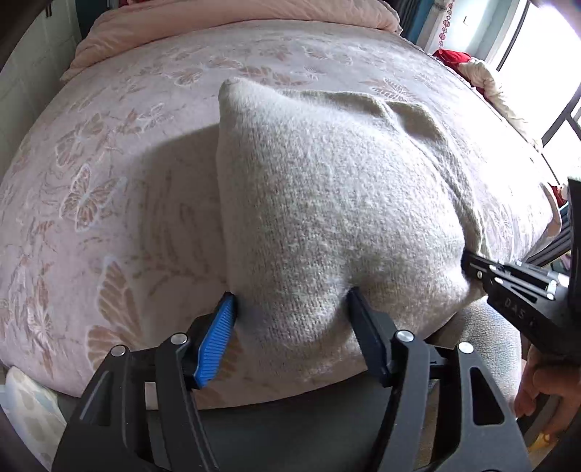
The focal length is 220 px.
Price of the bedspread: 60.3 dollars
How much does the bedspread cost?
The bedspread costs 60.3 dollars.

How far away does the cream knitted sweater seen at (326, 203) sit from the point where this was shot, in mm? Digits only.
118

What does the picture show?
Black grippers are handling a folded, fuzzy light grey fabric item on a pale pink patterned bedspread.

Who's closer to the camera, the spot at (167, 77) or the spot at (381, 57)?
spot at (167, 77)

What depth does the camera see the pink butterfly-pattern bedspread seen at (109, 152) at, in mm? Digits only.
189

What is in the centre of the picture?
Folded fuzzy light grey fabric

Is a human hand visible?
Yes, one is.

